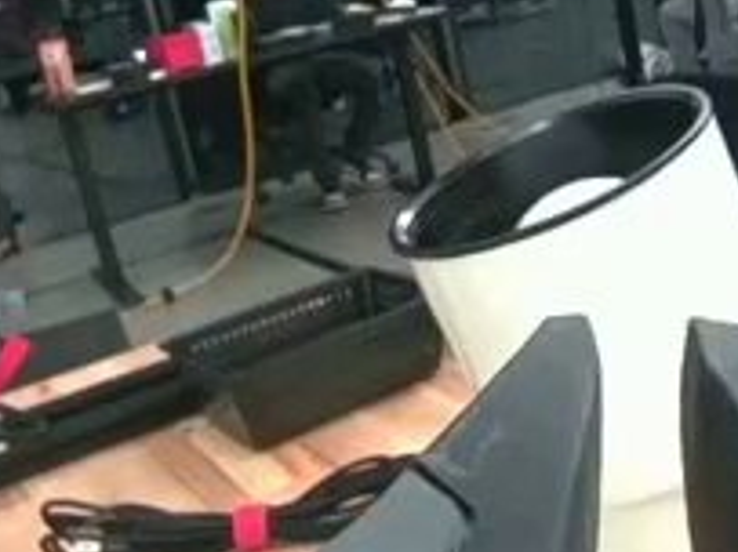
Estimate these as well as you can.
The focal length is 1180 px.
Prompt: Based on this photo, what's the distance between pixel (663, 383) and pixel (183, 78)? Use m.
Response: My estimate is 3.935 m.

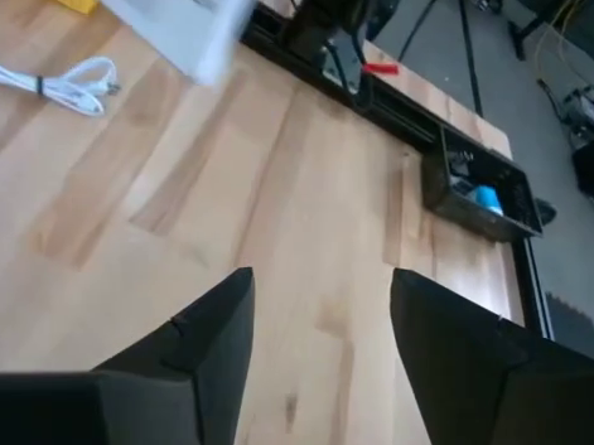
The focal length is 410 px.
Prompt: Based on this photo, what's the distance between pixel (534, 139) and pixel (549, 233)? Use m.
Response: My estimate is 0.938 m.

